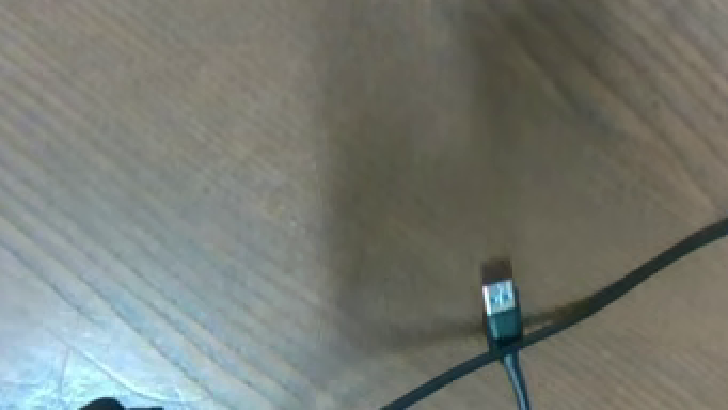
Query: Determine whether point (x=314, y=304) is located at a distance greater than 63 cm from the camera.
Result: No
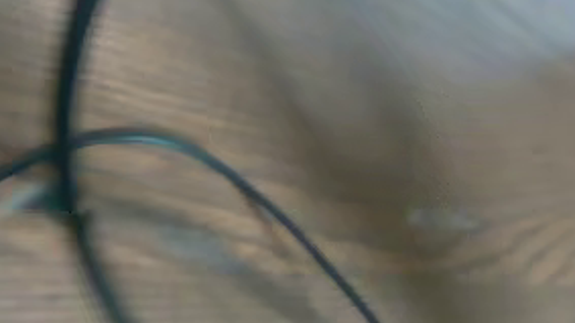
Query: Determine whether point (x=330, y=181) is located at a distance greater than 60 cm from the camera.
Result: No
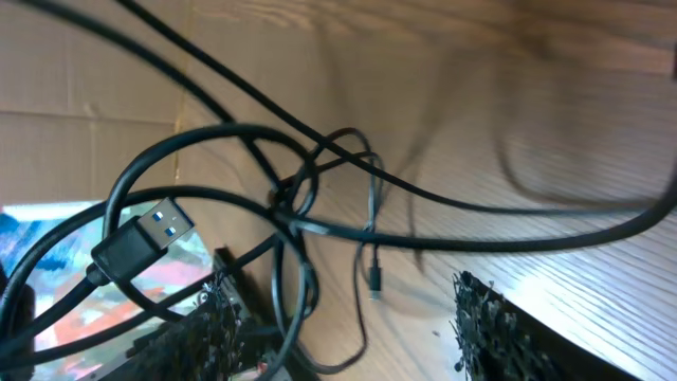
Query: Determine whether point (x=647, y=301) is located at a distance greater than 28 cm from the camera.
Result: No
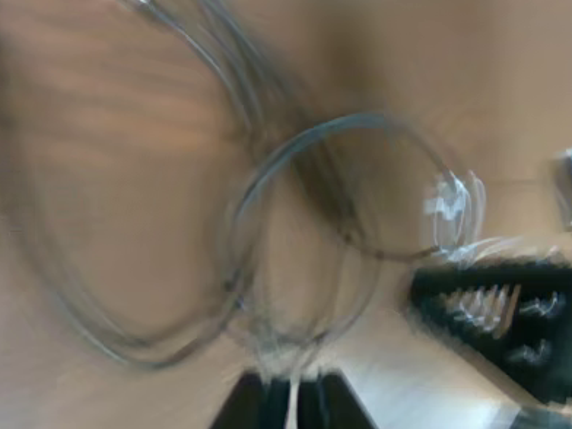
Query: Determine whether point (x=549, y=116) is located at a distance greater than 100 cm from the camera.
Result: No
